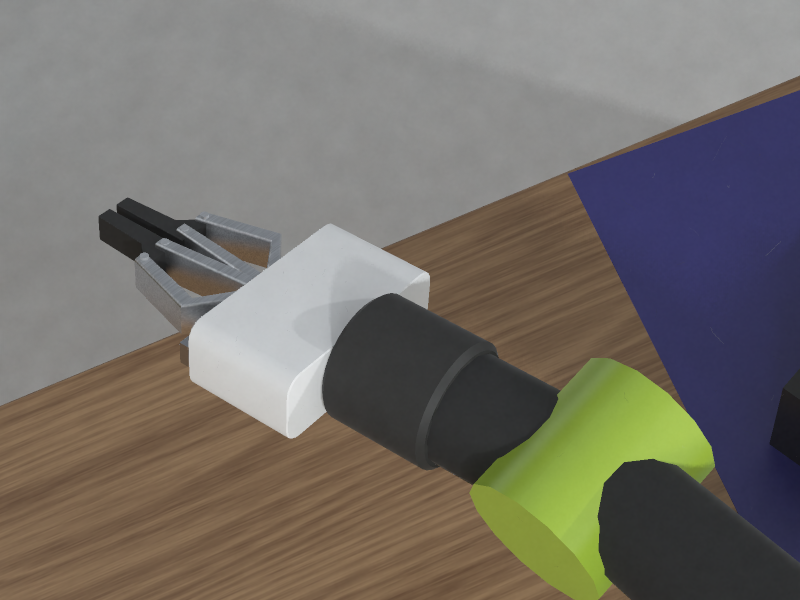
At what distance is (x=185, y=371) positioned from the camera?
40.80 inches

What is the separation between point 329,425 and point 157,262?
0.693 feet

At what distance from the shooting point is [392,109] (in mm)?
2226

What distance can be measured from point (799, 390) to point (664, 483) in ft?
0.770

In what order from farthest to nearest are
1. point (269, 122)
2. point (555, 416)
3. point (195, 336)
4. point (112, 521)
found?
point (269, 122), point (112, 521), point (195, 336), point (555, 416)

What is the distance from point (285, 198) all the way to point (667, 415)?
1.487m

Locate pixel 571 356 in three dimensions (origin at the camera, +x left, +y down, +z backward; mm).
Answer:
(-104, 34, -1017)

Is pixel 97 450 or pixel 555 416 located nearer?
pixel 555 416

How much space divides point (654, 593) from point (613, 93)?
1.582 m

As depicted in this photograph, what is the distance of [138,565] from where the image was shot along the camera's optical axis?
978 mm

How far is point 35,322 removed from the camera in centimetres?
211.9

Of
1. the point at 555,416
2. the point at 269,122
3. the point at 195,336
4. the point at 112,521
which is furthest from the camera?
the point at 269,122

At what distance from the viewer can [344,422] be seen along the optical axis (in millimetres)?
787

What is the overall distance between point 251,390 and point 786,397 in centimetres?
31.4

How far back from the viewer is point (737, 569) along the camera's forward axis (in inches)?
26.10

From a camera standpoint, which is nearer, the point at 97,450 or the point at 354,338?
the point at 354,338

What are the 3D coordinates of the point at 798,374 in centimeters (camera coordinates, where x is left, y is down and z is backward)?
(-21.7, 4.1, -91.5)

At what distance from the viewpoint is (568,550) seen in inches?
27.64

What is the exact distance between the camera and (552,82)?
2.223 m

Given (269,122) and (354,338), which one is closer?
(354,338)

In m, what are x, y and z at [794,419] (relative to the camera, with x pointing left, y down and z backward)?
(-0.218, 0.066, -0.930)

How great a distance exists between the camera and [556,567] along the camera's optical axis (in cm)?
73.4

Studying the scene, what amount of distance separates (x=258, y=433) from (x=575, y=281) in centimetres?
21.7
